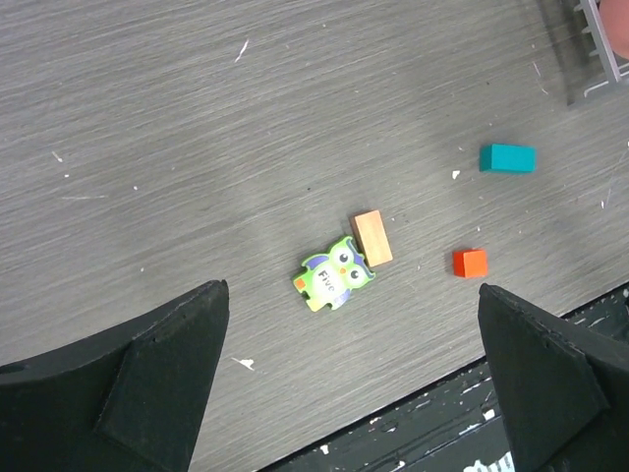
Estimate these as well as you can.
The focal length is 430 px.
Q1. What's nearer the fingertips, the wooden block located at 367,223 or the teal block located at 505,157?
A1. The nearer one: the wooden block.

Q2. what's the side-to-side gap from the fingers to the orange block located at 468,260
Measure in centimetres.
A2. It comes to 11.0 cm right.

Q3. How far should the end effector advance along its axis to be level with the orange block located at 468,260, in centimetres?
A3. Estimated 17.2 cm.

